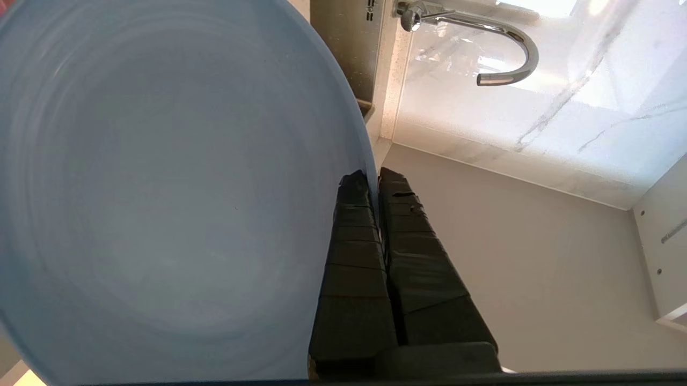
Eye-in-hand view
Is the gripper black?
Yes, it is black.
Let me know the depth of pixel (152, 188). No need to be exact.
approx. 15 cm
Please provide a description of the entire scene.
A black gripper holds the rim of a round, pale blue plate that fills much of the left side of the view. Behind it, a curved metallic faucet stands against a white, marble-patterned surface with grey veins. A plain, light-coloured surface occupies much of the right side.
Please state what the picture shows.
The picture shows a black gripper grasping a pale blue plate, with a curved metallic faucet in the background.
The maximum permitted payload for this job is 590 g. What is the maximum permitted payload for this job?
590 g
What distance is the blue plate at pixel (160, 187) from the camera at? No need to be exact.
approx. 15 cm
